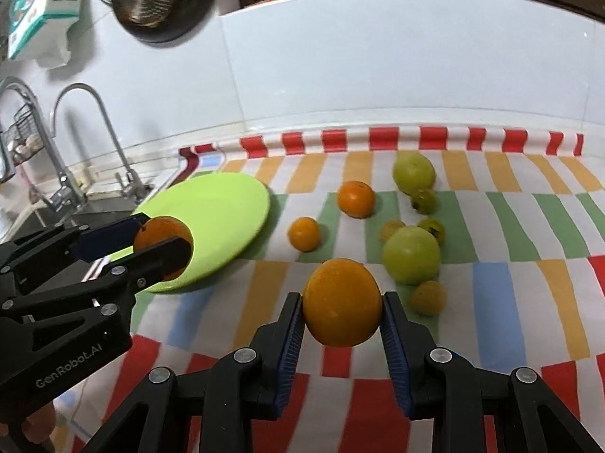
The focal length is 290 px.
Which way should a virtual pan shift the view, right or left, so that the striped cloth seen at (x=560, y=281) drifts toward the edge?
=> left
Moving sideways at a steady speed, the large green fruit seen at (x=409, y=251) would exit the picture slowest by heading which way, right or left?
=> left
If the camera wanted to lean toward the striped cloth seen at (x=560, y=281), which way would it lean, left or right?
=> right
